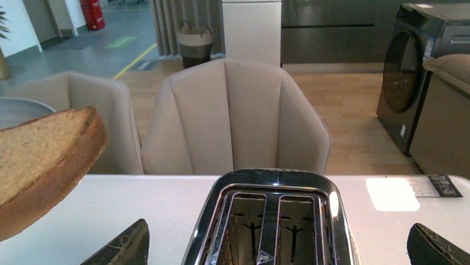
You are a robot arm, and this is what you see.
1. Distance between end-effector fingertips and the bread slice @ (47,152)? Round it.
Approximately 0.14 metres.
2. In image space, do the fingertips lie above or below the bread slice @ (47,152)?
Below.
